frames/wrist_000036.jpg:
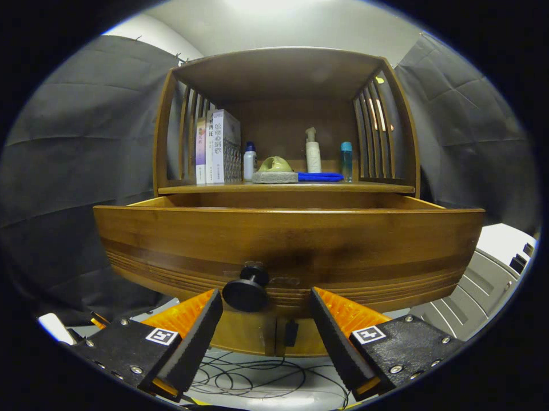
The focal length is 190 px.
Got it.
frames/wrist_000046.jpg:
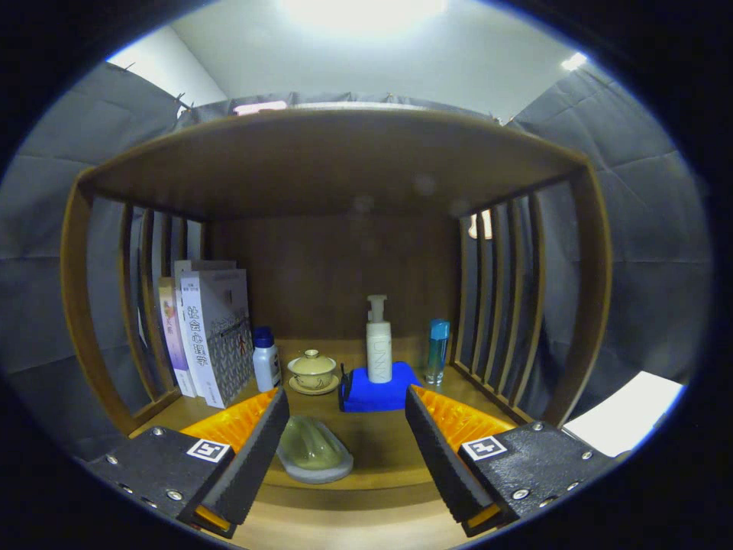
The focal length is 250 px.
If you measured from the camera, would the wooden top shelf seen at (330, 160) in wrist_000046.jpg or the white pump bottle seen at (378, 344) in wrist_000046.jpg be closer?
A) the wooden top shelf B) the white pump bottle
A) the wooden top shelf
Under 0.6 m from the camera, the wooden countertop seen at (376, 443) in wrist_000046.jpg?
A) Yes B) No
A) Yes
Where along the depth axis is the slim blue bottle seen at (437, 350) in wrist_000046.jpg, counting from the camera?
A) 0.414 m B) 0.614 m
A) 0.414 m
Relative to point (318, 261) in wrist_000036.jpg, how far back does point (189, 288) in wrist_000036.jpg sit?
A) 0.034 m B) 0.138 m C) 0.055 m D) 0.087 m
A) 0.034 m
